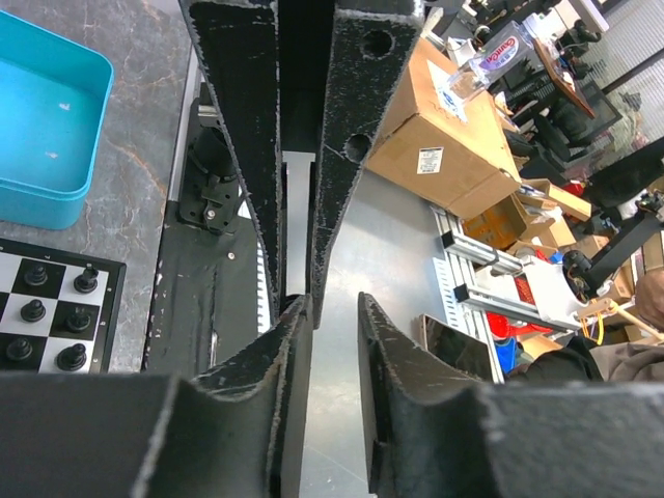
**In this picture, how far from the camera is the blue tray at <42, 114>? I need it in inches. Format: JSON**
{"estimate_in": 16.1}

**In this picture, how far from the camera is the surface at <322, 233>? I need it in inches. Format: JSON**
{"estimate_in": 5.5}

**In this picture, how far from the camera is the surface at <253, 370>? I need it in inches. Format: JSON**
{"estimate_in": 3.2}

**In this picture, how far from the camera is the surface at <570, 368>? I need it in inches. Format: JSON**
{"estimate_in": 34.9}

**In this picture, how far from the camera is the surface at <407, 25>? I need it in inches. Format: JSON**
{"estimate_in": 3.7}

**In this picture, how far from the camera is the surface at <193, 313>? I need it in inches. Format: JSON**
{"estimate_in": 16.3}

